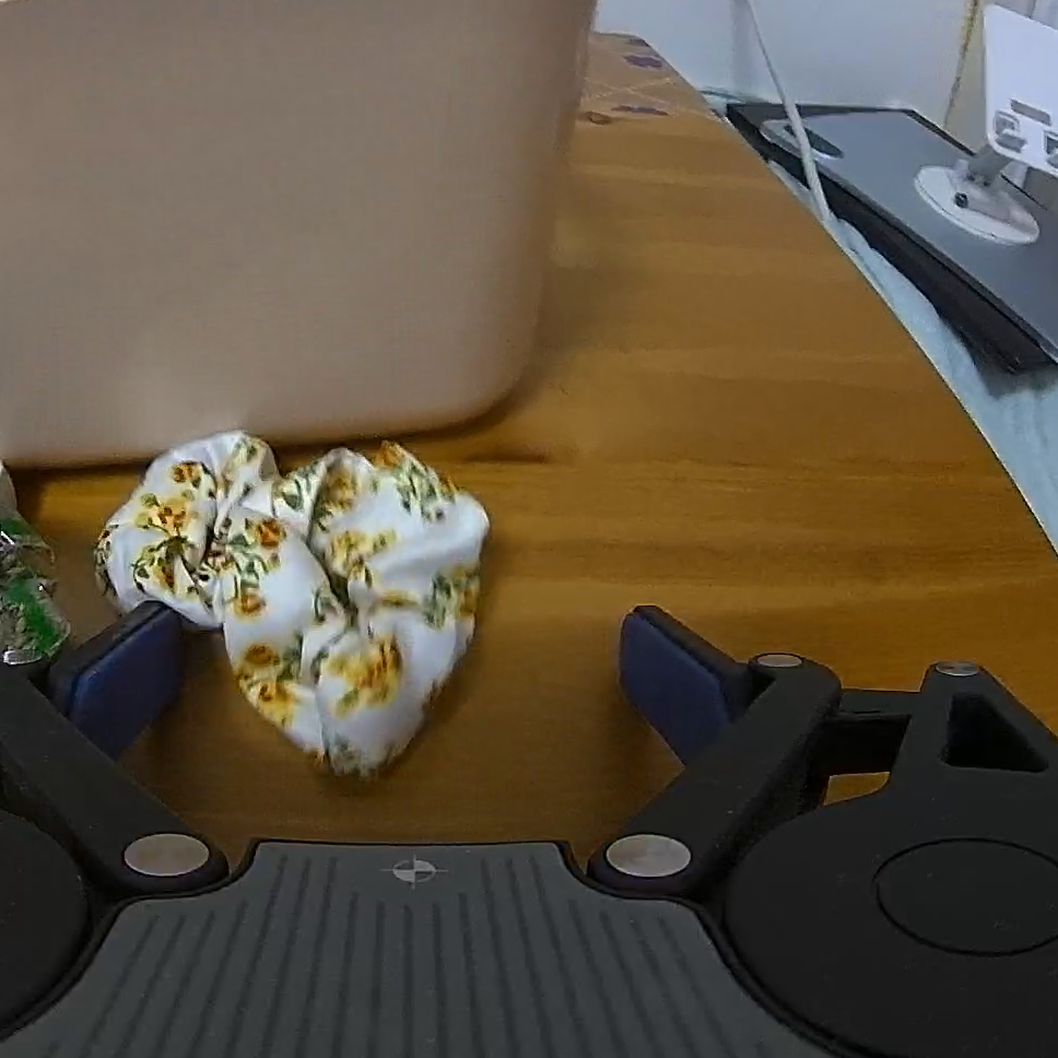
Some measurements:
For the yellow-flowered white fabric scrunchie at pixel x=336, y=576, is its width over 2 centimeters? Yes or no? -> Yes
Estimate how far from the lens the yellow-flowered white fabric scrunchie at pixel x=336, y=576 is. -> The yellow-flowered white fabric scrunchie at pixel x=336, y=576 sits about 14.4 centimeters away.
